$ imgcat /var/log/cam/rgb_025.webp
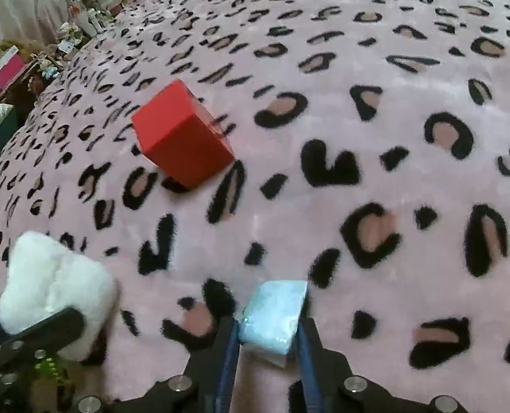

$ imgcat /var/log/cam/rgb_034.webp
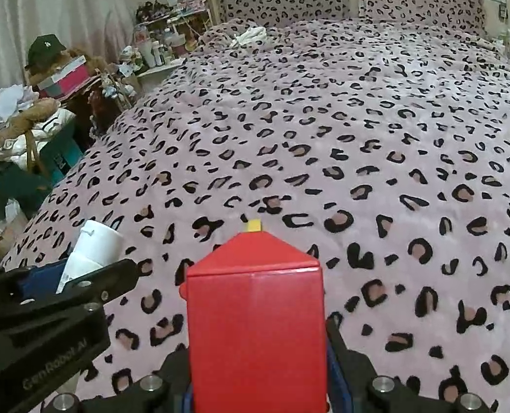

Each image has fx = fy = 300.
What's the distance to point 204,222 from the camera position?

425 mm

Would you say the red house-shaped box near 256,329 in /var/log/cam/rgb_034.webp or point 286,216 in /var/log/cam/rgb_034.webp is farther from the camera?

Point 286,216 in /var/log/cam/rgb_034.webp

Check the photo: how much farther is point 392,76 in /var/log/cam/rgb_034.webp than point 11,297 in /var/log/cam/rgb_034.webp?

578 mm

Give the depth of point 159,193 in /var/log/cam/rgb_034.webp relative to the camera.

494 mm

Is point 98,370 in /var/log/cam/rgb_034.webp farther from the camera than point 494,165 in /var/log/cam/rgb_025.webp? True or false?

True

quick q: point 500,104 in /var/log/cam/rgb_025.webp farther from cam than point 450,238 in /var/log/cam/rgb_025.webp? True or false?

True

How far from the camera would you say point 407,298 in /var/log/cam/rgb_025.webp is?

117 mm

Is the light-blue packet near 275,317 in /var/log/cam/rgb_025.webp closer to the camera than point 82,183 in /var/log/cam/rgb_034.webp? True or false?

True

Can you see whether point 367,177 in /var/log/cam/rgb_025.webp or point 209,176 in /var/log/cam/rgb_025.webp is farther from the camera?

Point 209,176 in /var/log/cam/rgb_025.webp

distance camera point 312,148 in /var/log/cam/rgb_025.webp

170 mm

